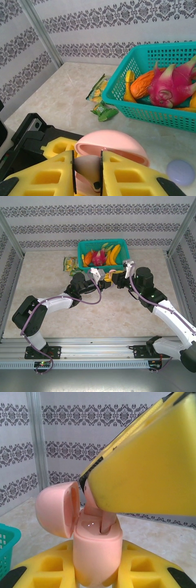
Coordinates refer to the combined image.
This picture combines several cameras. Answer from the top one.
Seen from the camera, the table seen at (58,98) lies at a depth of 26 in.
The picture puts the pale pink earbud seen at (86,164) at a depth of 3 in.
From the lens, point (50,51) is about 33 in away.
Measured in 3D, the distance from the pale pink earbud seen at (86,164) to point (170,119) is 13 in.
